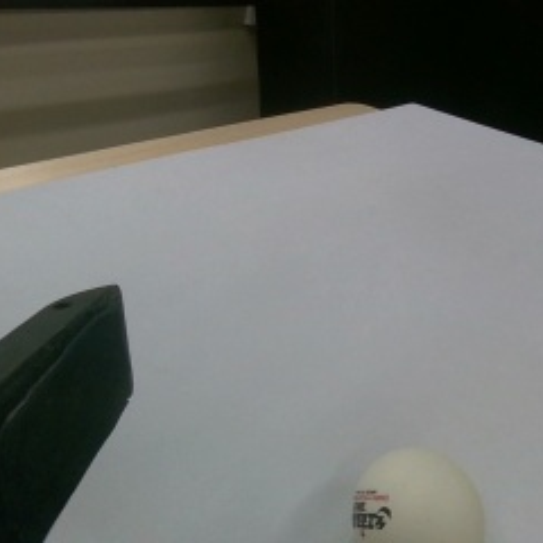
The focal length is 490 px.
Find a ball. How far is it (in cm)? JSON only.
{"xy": [417, 501], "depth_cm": 13.8}
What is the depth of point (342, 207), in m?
0.374
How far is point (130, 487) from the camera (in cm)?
17.5
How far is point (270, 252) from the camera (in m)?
0.314
